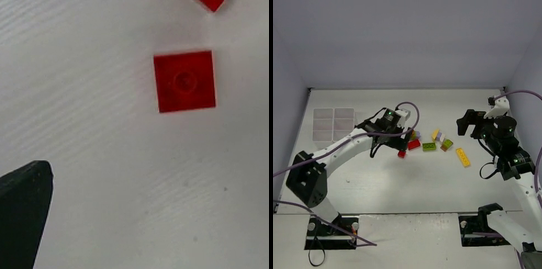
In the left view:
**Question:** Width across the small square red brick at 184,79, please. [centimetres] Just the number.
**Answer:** 3.1

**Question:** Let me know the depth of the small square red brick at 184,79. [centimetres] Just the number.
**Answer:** 23.4

